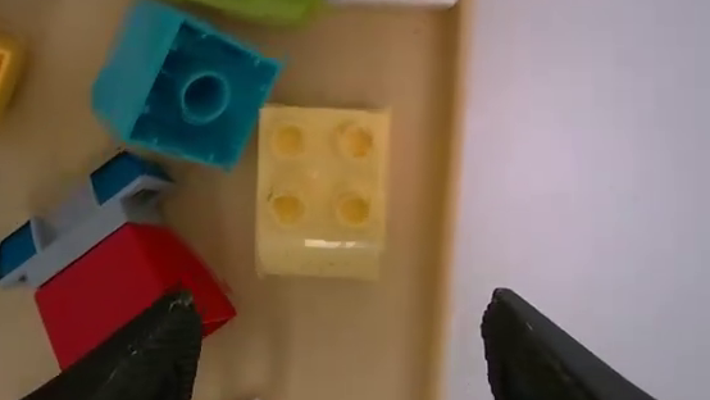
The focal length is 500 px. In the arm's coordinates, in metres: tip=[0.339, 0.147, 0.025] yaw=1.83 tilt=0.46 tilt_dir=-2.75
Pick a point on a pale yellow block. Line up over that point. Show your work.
Pale yellow block: at (321, 155)
Going straight down, the gripper lands at: (347, 266)
Gap right in the image: about -0.007 m
Gap up in the image: about 0.029 m
Image right, in the arm's axes = (cos(yaw), sin(yaw)) = (cos(1.83), sin(1.83)) = (-0.256, 0.967)
Image up, in the arm's axes = (-sin(yaw), cos(yaw)) = (-0.967, -0.256)
Move = gap right * image right + gap up * image up = -0.007 * (-0.256, 0.967) + 0.029 * (-0.967, -0.256) = (-0.026, -0.014) m
New position = tip + move = (0.339, 0.147) + (-0.026, -0.014) = (0.313, 0.133) m
Distance to move = sqrt((-0.026)^2 + (-0.014)^2) = 0.030 m
Lined up already (within 0.02 m)? 0.030 >= 0.02, so no
